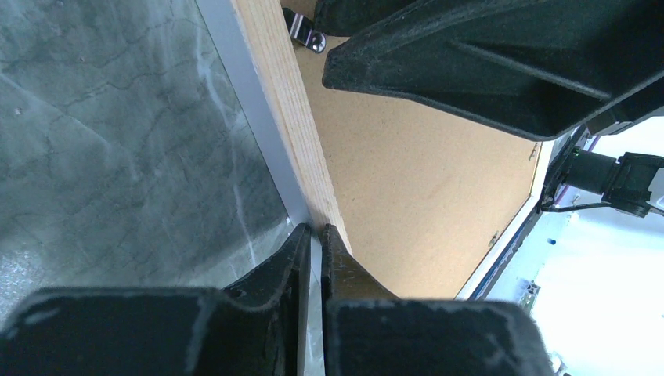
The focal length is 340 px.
how far in front of the tool tip is the small metal clip seen at <303, 33>, along the approach
Use centimeters. Round it. Answer in a sentence. -> For the fingertips to be even with the small metal clip seen at <303, 33>, the arm must advance 3 centimeters.
